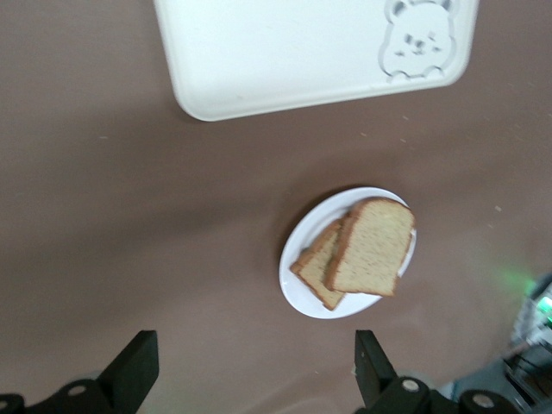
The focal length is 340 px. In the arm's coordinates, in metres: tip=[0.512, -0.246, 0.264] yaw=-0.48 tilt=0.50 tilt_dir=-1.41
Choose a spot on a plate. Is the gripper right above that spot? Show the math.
Plate: at (298, 285)
Going straight down, the gripper lands at: (196, 163)
Gap right in the picture ≈ 0.121 m
Gap up in the picture ≈ -0.200 m
Picture right, in the arm's axes = (cos(yaw), sin(yaw)) = (cos(-0.48), sin(-0.48)) = (0.887, -0.462)
Picture up, in the arm's axes = (-sin(yaw), cos(yaw)) = (0.462, 0.887)
Move = gap right * picture right + gap up * picture up = 0.121 * (0.887, -0.462) + (-0.200) * (0.462, 0.887) = (0.015, -0.233) m
Target = tip + move = (0.512, -0.246) + (0.015, -0.233) = (0.527, -0.479) m
Distance to move = sqrt(0.015^2 + (-0.233)^2) = 0.233 m
Lined up (within 0.02 m)? 0.233 >= 0.02, so no
